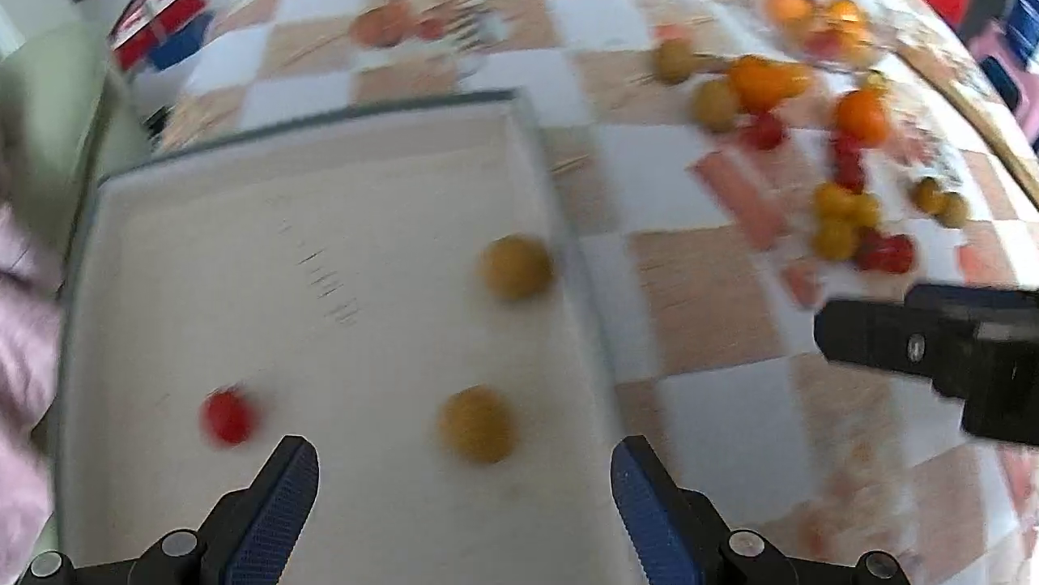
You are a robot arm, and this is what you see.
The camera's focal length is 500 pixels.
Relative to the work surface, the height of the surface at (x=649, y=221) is 0 centimeters.
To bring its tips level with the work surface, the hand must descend 5 centimeters.
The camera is 18 centimeters above the work surface.
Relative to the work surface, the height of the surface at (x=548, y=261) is 2 centimeters.
